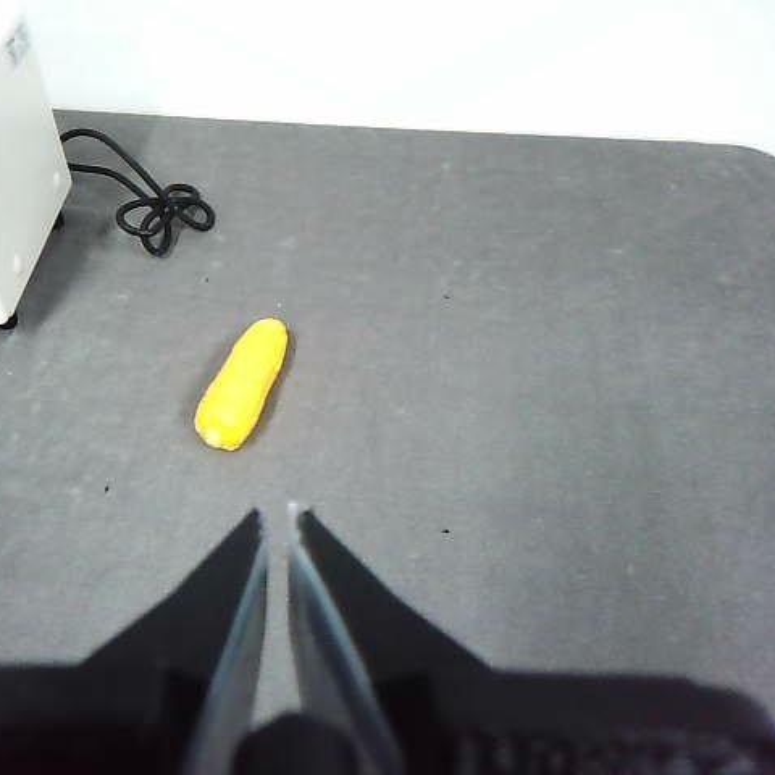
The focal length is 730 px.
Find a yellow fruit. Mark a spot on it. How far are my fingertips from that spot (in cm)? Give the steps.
Where the fingertips would meet: pixel (284, 525), depth ≈ 13.4 cm
Yellow fruit: pixel (231, 404), depth ≈ 53.9 cm
Forward = object depth − fingertip depth = 53.9 − 13.4 = 40.5 cm
Right of the fingertips ≈ -4.0 cm
Down from the fingertips ≈ -1.2 cm
Distance = √(forward² + right² + down²) = √(40.5² + (-4.0)² + (-1.2)²) = 40.7 cm
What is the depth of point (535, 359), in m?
0.615
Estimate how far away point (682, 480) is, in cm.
53.8
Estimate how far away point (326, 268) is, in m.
0.692
